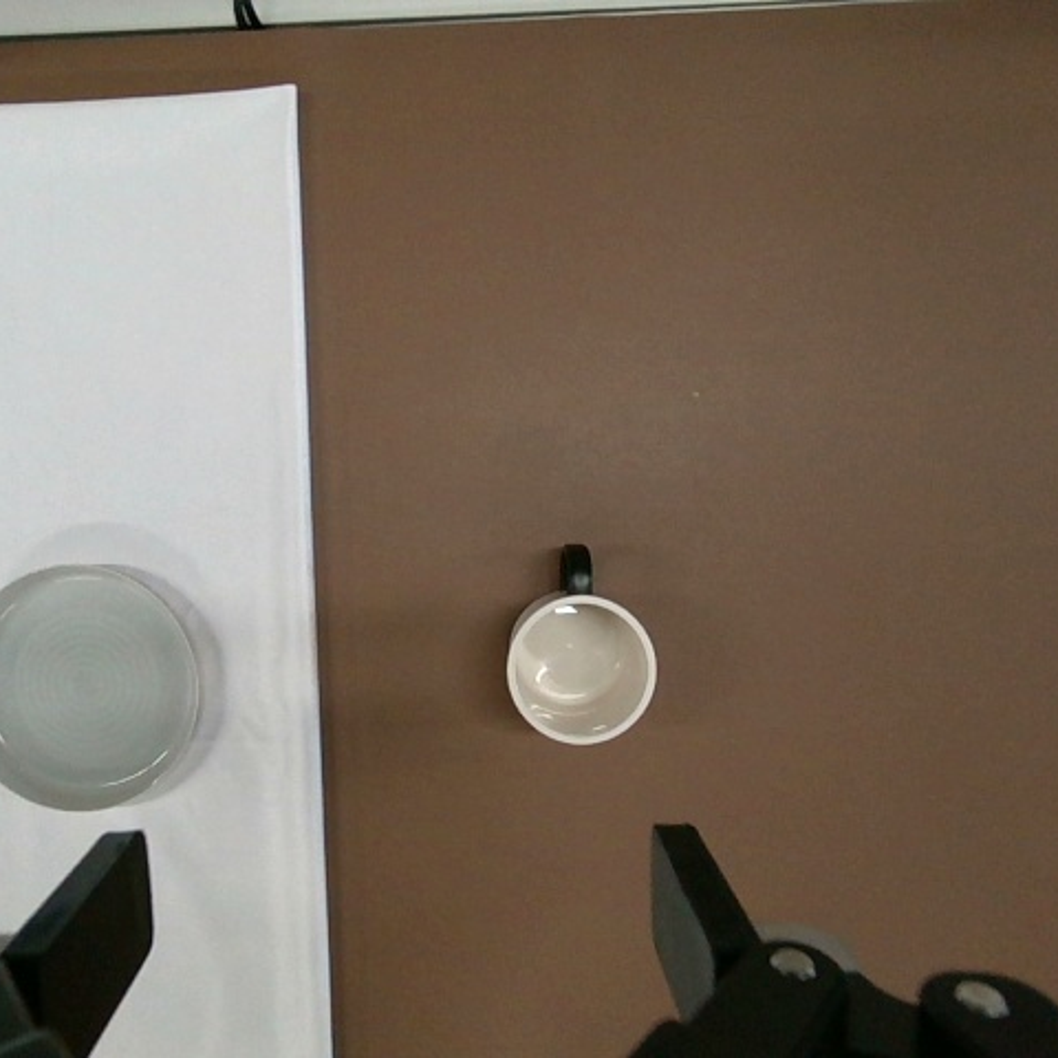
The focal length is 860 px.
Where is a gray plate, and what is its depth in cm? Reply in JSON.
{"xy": [80, 682], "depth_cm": 63.9}
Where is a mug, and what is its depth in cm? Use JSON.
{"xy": [583, 668], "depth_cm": 62.5}
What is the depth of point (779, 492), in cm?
61.9
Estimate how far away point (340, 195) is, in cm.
62.6
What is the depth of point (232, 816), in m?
0.644
